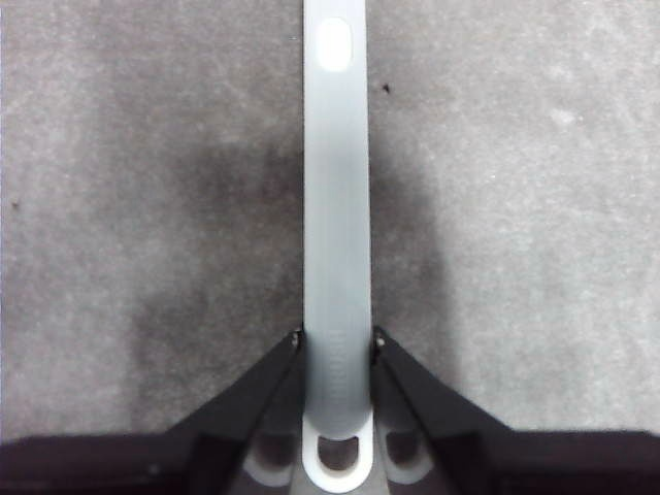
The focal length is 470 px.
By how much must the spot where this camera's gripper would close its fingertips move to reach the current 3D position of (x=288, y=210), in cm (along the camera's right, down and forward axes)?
(-1.5, -3.8, 1.2)

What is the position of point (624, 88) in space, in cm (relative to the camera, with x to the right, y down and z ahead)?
(11.1, -6.2, 18.1)

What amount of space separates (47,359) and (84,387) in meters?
0.012

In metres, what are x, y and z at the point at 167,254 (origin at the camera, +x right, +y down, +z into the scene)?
(-0.049, 0.002, 0.135)

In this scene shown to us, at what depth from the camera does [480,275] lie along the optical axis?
0.151 meters

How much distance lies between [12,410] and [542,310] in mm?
154

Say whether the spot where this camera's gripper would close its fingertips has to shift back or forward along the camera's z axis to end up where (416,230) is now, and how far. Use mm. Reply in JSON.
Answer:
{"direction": "forward", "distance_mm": 18}

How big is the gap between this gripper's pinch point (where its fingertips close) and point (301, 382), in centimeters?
1.6

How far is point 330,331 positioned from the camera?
120 mm

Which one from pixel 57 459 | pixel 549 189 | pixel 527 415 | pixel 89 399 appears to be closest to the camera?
pixel 57 459

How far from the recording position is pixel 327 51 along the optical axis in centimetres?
13.8

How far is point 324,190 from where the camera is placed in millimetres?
129

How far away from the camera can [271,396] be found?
3.63 inches

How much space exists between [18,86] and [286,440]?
12.7 centimetres

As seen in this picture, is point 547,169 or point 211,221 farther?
point 547,169

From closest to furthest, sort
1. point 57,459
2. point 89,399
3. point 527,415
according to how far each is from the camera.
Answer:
point 57,459 < point 89,399 < point 527,415

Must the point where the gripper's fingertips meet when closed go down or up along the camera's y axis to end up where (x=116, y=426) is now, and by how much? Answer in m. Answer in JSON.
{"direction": "down", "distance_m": 0.019}

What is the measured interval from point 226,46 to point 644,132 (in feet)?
0.511

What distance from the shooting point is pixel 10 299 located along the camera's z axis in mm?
124

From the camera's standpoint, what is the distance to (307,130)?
0.136m

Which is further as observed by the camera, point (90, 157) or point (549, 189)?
point (549, 189)

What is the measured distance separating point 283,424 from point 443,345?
0.061 meters

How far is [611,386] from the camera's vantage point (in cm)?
15.1

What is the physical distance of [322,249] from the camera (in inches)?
4.94

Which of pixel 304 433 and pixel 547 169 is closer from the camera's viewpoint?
pixel 304 433

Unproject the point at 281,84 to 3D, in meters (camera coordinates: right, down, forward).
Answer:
(-0.019, -0.054, 0.154)

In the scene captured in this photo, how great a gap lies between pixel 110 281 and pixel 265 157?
2.27 inches
